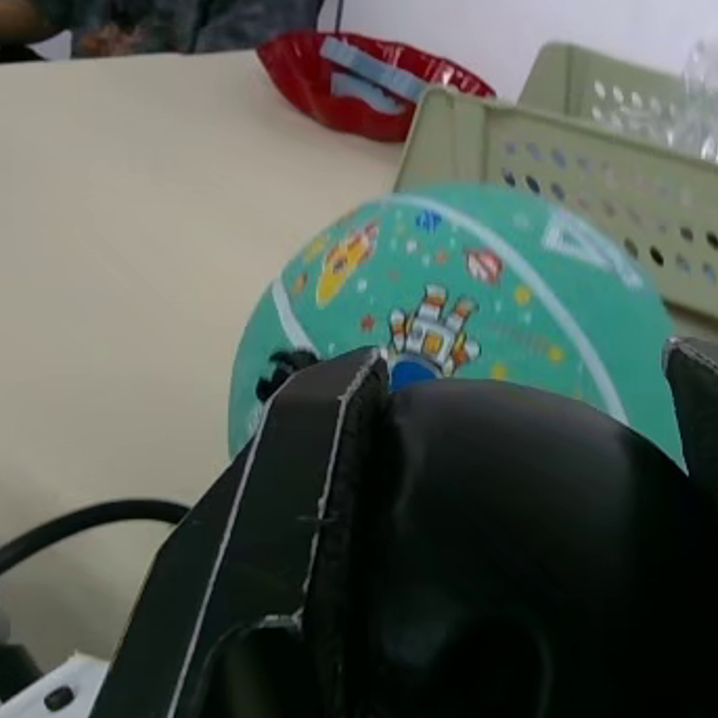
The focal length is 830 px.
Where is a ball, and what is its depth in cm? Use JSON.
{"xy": [467, 279], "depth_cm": 25.5}
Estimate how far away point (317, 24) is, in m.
1.12
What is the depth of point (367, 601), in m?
0.07
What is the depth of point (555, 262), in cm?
26.4
